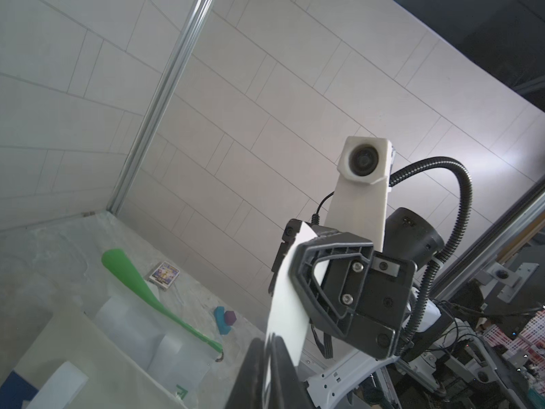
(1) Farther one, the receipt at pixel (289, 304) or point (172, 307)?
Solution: Point (172, 307) is the more distant one.
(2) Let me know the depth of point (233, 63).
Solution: Around 678mm.
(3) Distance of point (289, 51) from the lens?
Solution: Approximately 654mm.
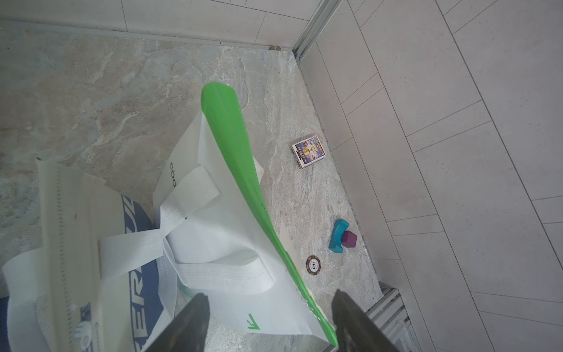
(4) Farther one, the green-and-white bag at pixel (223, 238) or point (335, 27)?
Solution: Point (335, 27) is the more distant one.
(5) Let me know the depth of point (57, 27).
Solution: Around 347mm.
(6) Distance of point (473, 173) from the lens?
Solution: Approximately 386mm.
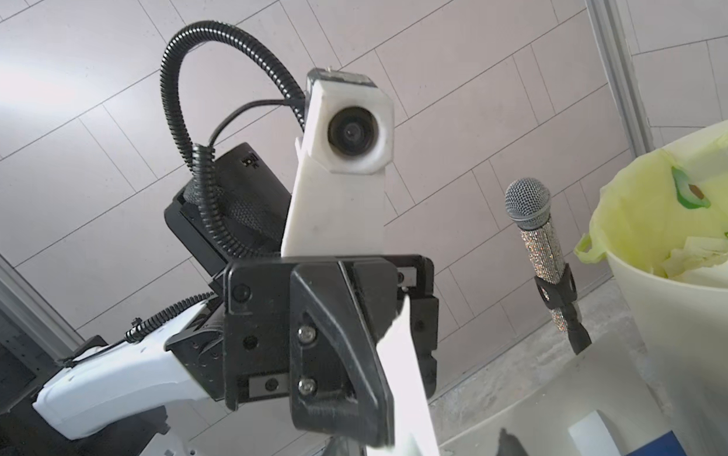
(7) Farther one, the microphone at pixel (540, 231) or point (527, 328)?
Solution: Point (527, 328) is the more distant one.
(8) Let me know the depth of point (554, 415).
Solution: Around 278mm.
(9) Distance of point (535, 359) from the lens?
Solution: Approximately 666mm.
